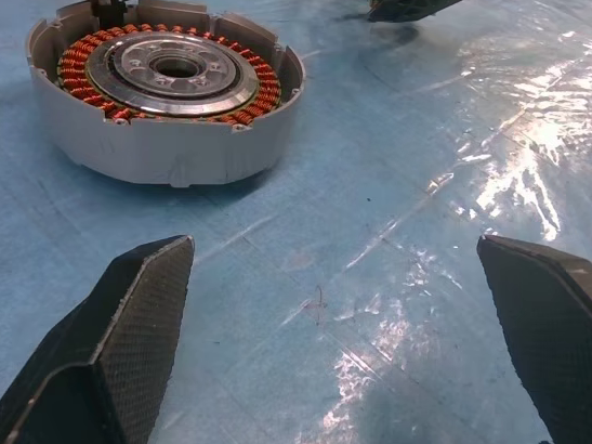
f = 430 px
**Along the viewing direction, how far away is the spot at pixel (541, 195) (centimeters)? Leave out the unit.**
19.0

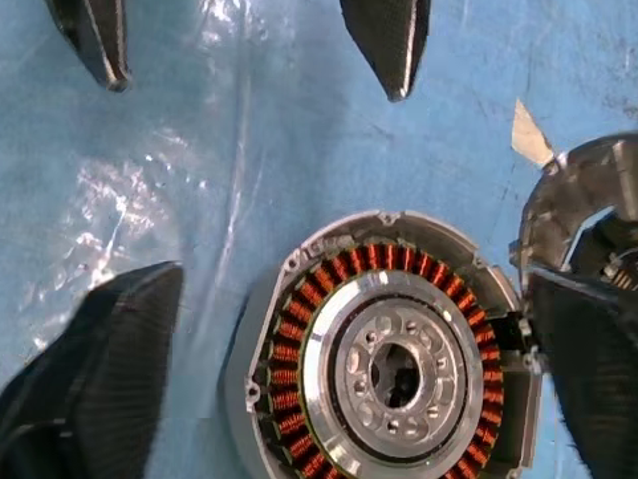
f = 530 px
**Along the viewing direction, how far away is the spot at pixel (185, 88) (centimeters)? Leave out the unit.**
16.3

